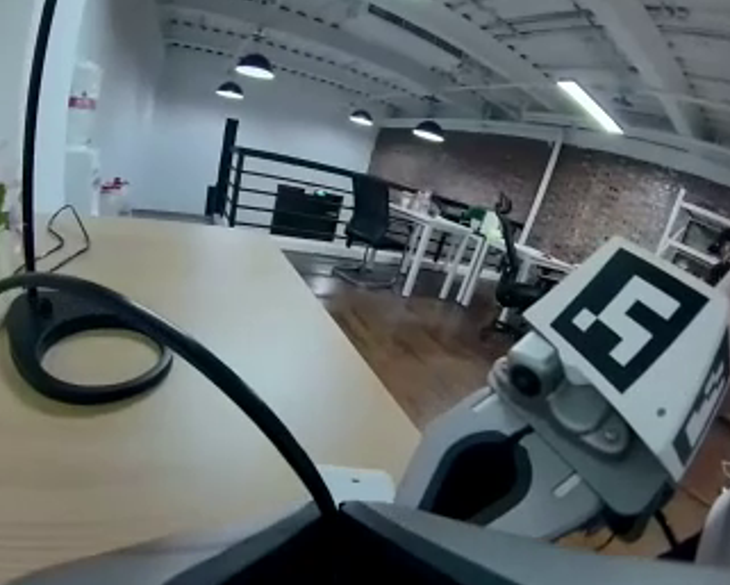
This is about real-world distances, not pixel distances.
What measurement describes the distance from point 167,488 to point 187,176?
4688 mm

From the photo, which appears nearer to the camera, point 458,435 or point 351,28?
point 458,435

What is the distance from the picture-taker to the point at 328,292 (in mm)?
2595

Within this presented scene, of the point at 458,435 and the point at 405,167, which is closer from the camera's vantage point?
the point at 458,435

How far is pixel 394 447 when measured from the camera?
0.289 meters

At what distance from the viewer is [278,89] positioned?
4.359 m

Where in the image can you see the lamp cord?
(235, 383)

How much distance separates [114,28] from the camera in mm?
1833

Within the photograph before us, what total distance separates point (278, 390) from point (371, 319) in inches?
80.00

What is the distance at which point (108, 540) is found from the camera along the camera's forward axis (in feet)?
0.435

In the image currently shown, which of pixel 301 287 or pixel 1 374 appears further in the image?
pixel 301 287

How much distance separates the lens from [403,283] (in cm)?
329.9

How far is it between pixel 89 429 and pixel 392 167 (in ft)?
17.580

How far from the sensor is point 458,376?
195.7cm

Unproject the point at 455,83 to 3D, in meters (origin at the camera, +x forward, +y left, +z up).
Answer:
(4.071, -1.195, 2.663)

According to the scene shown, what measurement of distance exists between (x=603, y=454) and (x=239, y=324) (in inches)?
15.22

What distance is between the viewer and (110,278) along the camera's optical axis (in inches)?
16.44

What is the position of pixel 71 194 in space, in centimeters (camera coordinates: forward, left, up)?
(127.0, 136.6, 50.1)
